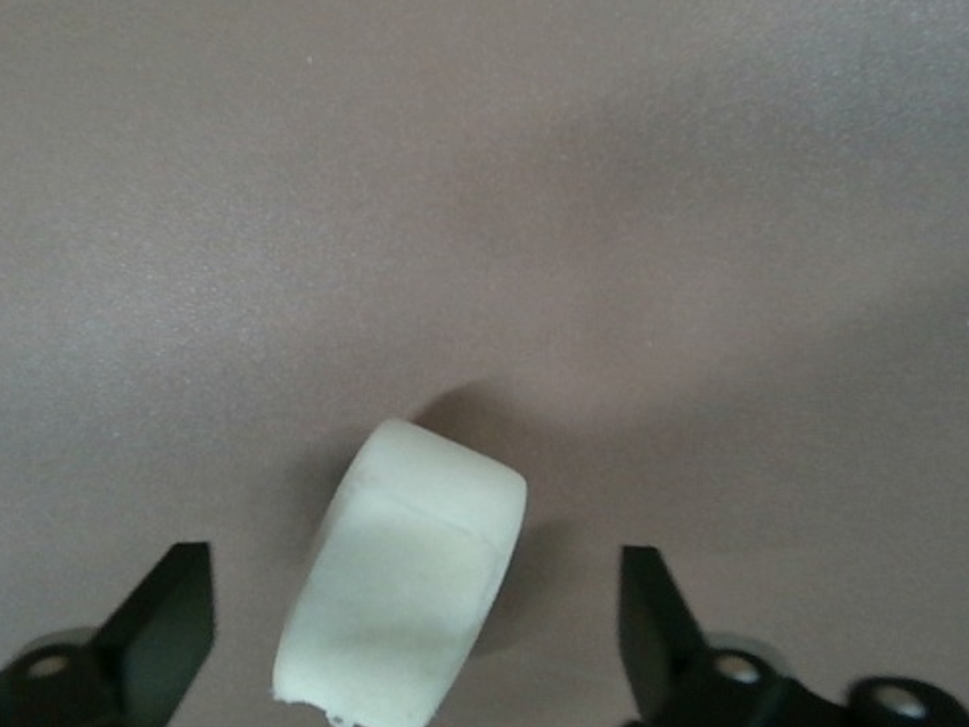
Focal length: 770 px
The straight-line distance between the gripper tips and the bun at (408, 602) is 0.7 in.
